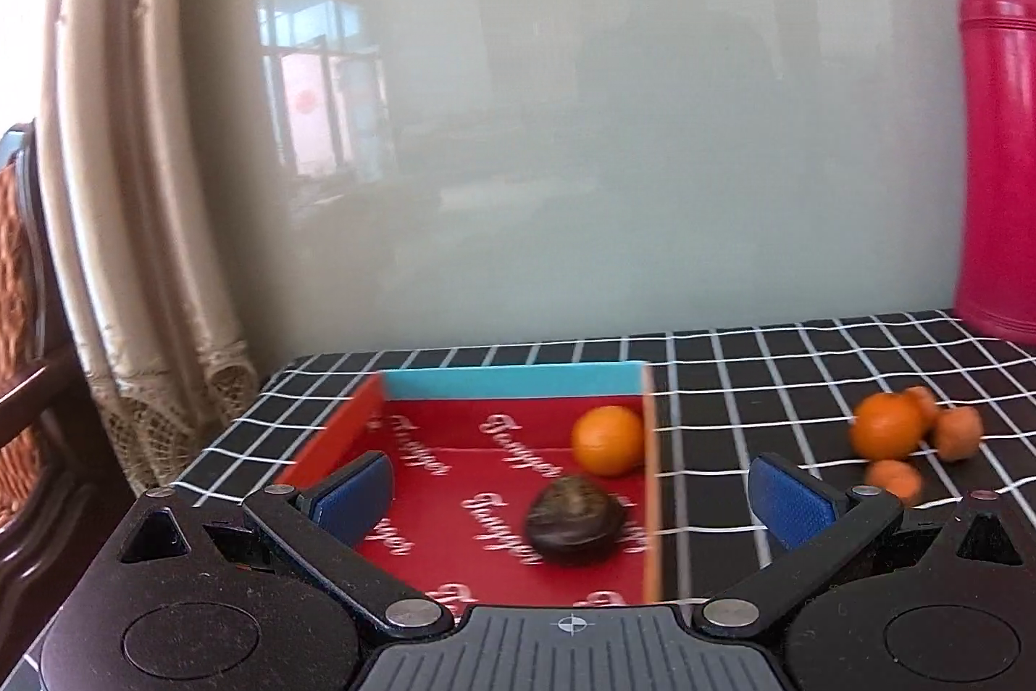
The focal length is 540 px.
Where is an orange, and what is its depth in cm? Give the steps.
Position in the image: (608, 438)
Endpoints: (608, 405), (608, 477)
Size in pixels = 477 - 405 = 72 px
True size ~ 4.0 cm
Distance from the camera = focal length * true size / size in pixels = 540 * 4.0 / 72 = 30.0 cm
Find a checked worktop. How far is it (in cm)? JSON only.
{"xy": [790, 377], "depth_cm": 38.2}
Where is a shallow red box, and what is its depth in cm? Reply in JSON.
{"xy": [457, 464], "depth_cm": 32.3}
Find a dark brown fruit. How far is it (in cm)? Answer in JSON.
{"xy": [574, 530], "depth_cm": 23.2}
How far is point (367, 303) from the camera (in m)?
0.554
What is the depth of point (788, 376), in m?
0.385
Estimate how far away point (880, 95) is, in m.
0.416
